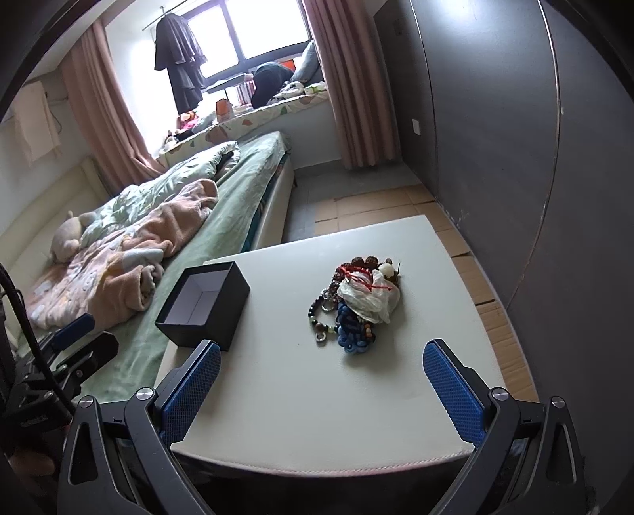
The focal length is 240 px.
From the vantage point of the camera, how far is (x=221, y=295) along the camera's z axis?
0.291 metres

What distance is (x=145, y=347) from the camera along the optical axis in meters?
0.324

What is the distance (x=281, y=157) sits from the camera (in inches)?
50.94

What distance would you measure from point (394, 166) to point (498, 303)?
4.152 feet

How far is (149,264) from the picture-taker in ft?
1.469

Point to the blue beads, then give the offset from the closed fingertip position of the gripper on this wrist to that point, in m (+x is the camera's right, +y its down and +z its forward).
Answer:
(355, 336), offset (0.035, 0.030, 0.119)

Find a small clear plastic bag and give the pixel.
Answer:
(370,297)

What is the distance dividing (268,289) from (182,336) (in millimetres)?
144

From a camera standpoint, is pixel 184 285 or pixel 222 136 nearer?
pixel 184 285

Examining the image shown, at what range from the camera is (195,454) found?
0.186 metres

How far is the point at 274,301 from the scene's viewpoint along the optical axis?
0.336 m

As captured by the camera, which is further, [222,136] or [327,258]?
[222,136]

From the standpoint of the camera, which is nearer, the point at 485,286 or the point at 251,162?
the point at 485,286

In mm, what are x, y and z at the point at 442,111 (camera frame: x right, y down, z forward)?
(499, -663, 753)

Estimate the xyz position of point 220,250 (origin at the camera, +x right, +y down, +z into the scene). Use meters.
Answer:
(-0.237, -0.052, 0.546)

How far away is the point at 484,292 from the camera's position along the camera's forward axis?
707mm

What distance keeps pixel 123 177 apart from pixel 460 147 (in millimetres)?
2429

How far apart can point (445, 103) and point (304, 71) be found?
4.076 ft

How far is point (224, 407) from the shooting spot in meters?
0.230
